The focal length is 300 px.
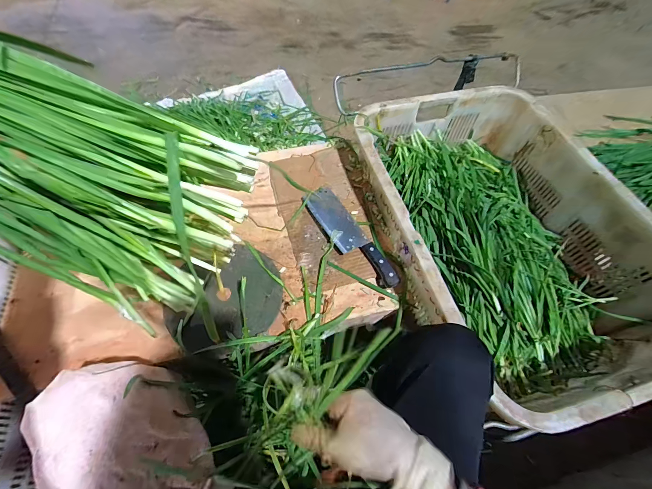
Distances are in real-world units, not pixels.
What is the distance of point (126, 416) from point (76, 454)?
0.170 ft

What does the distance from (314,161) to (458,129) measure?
401 millimetres

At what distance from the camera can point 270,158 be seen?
716mm

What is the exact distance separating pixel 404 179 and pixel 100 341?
0.661 meters

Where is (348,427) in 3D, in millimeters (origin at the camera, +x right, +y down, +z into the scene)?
(21, 177, 291)

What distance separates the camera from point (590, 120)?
0.762 metres

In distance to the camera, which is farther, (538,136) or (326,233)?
(538,136)

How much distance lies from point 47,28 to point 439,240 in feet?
6.468

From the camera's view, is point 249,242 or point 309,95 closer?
point 249,242

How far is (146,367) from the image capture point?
41.9cm

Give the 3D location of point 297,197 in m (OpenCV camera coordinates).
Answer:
(-0.063, -0.103, 0.663)

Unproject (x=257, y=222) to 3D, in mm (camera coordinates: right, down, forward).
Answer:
(-145, -46, 630)

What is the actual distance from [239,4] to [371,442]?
1.956 metres

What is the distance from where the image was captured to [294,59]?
134.4cm

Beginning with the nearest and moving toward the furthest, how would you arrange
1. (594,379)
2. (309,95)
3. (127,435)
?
(127,435) → (594,379) → (309,95)

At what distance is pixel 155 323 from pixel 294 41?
1.426 m

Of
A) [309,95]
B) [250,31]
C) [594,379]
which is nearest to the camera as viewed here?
[594,379]

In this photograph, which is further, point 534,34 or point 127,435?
point 534,34

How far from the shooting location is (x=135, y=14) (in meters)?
1.470

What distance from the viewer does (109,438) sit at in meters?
0.341

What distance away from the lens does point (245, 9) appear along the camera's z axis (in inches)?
59.74

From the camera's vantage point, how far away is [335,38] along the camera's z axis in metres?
1.440

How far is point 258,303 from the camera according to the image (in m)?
0.548
